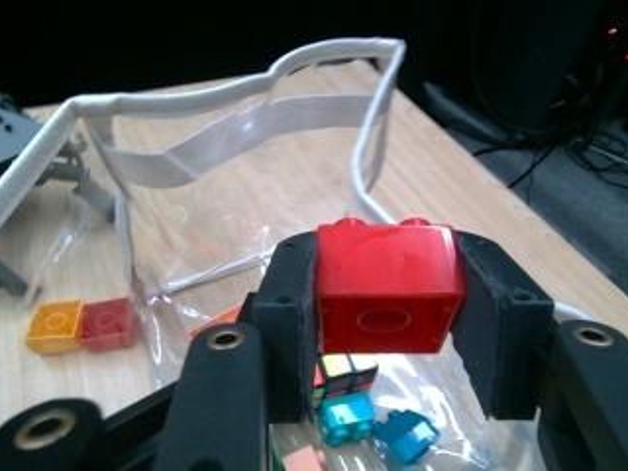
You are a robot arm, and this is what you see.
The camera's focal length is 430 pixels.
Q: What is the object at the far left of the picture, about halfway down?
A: It is a grey mechanical-looking object with jointed parts, only partly in view.
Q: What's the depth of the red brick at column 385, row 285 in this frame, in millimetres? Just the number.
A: 85
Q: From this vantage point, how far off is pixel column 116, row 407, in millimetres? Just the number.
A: 299
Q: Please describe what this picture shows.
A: A dark gripper holds a red toy brick above an open transparent bag with white trim, which contains colourful toy bricks and a puzzle cube and rests on a light wooden table.
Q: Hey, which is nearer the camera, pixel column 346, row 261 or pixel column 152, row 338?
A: pixel column 346, row 261
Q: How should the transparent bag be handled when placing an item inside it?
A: Keep its opening spread wide and avoid snagging the thin, flexible plastic.
